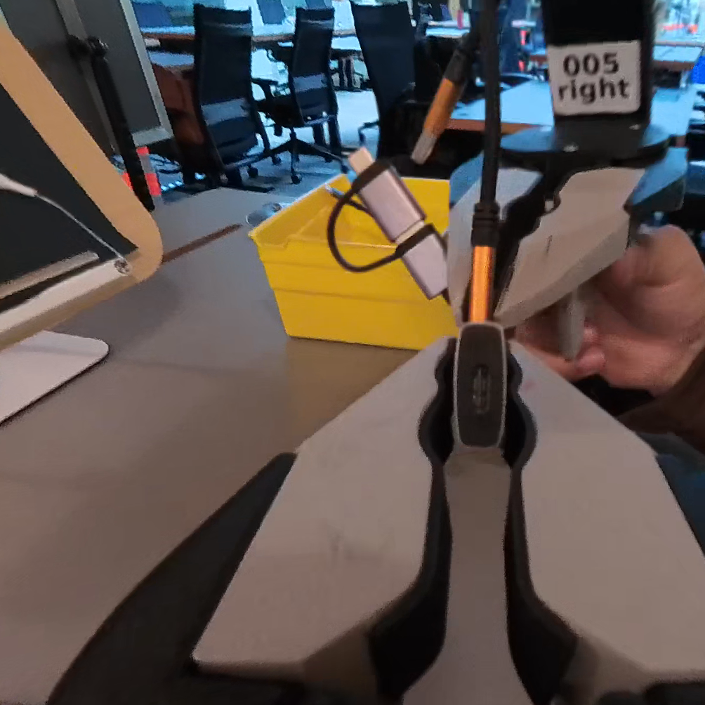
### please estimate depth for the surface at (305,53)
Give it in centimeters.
389.2

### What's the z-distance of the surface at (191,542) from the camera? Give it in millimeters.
84

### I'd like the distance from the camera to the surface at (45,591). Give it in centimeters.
34.2

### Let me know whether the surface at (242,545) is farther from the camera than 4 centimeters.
Yes

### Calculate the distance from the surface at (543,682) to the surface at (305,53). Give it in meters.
4.276

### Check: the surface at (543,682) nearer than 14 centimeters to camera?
Yes

